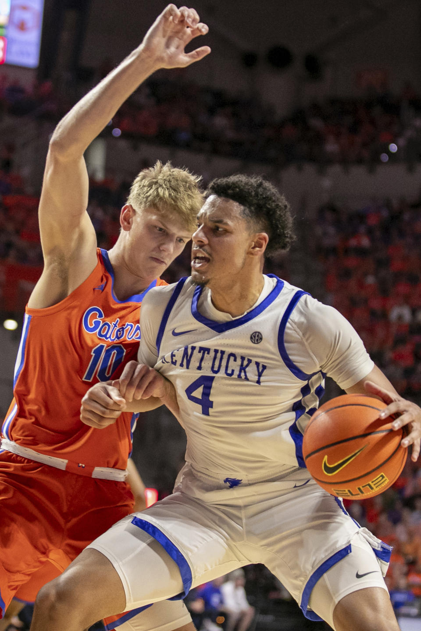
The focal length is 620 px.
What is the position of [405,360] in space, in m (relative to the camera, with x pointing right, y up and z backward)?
(3.61, -0.83, -11.55)

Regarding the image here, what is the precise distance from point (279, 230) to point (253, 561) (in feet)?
5.03

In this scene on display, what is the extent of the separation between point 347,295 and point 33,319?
10.9 meters

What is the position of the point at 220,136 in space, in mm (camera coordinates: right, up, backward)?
(271, 4723, -16422)

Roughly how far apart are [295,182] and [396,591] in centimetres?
1040

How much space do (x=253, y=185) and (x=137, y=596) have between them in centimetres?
185

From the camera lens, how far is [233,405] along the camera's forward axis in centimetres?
271

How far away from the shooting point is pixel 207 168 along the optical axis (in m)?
15.3

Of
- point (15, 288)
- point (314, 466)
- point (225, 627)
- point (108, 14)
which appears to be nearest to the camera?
point (314, 466)

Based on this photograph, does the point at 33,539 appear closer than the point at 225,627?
Yes

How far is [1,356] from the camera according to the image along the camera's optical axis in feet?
30.8

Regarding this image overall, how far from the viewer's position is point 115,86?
259 centimetres

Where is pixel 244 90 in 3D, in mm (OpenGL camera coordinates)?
(997, 6538, -18094)

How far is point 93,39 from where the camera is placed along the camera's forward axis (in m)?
17.0

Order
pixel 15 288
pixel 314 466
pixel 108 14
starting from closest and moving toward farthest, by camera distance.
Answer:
pixel 314 466 < pixel 15 288 < pixel 108 14

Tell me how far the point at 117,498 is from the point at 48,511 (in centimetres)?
34

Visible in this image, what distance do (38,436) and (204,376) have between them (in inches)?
32.7

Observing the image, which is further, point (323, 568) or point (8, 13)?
point (8, 13)

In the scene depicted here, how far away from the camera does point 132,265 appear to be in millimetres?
3182

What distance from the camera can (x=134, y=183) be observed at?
3.46 m

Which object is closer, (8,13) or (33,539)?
(33,539)

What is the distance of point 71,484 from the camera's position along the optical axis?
9.33 feet

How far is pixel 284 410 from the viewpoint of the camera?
107 inches
